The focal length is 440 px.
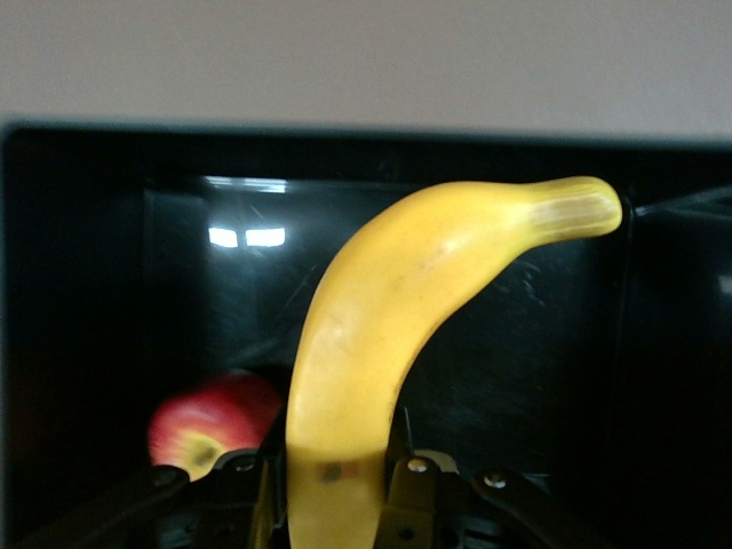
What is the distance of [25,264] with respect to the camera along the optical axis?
0.669 feet

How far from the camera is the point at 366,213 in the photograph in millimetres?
272

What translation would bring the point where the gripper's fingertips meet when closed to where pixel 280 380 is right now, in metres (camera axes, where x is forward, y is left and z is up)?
(0.124, 0.048, -0.003)

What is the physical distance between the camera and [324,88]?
26.9cm

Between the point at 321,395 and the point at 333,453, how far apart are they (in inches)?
0.65

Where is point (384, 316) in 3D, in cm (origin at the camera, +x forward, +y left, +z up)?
(12.3, -0.4, -1.0)

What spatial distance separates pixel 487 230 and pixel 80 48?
305 millimetres

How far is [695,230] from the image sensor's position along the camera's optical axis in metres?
0.215

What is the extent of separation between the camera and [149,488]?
0.105 m

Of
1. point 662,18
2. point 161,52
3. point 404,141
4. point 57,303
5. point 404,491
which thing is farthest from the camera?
point 161,52

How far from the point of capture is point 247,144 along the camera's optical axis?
0.197 m

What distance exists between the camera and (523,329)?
267 millimetres

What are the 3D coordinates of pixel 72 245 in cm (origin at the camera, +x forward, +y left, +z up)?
(23.1, 15.6, 1.8)

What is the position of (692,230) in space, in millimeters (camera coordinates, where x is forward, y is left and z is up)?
(217, -159, 24)

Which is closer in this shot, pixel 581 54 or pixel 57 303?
pixel 57 303

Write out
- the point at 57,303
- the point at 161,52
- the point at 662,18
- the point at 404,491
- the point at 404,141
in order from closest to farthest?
the point at 404,491 → the point at 404,141 → the point at 57,303 → the point at 662,18 → the point at 161,52

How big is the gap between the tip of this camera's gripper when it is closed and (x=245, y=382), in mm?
109

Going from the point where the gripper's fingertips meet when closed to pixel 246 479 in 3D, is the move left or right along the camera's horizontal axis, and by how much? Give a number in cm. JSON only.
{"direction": "left", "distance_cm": 2.1}

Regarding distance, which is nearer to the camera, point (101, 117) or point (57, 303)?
point (57, 303)

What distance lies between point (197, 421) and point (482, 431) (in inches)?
6.57

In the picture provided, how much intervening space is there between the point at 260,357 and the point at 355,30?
0.693ft

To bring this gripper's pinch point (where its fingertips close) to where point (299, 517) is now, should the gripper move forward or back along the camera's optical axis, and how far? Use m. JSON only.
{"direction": "back", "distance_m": 0.039}

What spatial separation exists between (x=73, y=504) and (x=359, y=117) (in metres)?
0.272

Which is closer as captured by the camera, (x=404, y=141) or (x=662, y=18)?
(x=404, y=141)

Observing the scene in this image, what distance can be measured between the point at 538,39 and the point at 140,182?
10.07 inches

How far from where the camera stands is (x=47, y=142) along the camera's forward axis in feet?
0.674

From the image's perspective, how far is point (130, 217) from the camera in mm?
275
